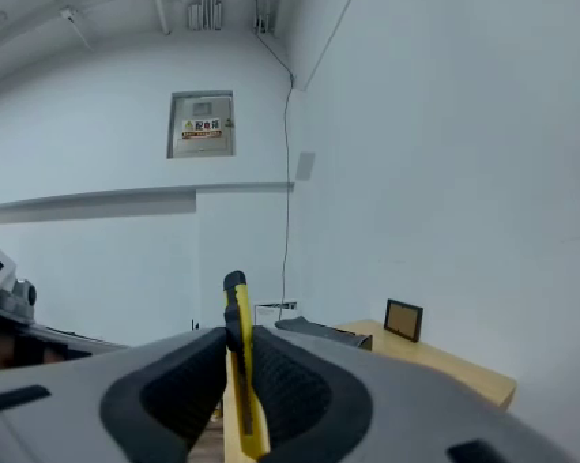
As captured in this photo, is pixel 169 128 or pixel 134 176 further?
pixel 169 128

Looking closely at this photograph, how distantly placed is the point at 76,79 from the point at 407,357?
2.810 metres

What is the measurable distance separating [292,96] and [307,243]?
3.464ft

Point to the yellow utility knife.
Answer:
(237, 305)

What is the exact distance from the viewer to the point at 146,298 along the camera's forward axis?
3.762 feet

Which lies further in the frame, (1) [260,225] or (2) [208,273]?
(1) [260,225]

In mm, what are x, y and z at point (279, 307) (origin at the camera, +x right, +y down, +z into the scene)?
(-55, 496, 1316)

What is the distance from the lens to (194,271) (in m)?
1.263

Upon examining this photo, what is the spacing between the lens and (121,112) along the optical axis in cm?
105.7

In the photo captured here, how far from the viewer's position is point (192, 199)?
4.270 feet

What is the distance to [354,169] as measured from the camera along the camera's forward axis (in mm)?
923

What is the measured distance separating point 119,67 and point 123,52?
8.52 inches

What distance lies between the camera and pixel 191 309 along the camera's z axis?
1233 mm

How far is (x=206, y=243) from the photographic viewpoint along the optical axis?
121.9 cm

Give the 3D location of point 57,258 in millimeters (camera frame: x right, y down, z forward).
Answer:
(-1731, 223, 933)

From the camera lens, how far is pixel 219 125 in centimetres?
129.9

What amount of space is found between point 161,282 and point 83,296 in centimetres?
66.3
